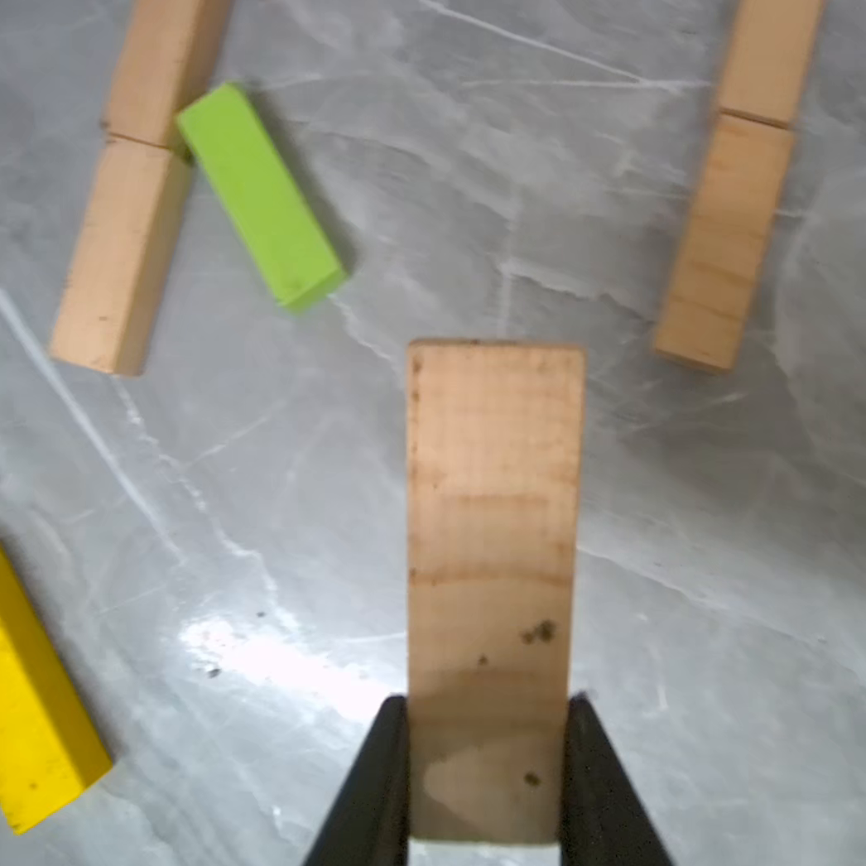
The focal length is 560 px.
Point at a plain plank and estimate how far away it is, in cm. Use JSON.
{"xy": [778, 8], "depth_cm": 18.2}
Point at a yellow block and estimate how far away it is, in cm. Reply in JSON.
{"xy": [39, 750], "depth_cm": 18.8}
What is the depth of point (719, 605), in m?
0.19
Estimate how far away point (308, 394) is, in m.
0.20
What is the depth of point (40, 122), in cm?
21.2
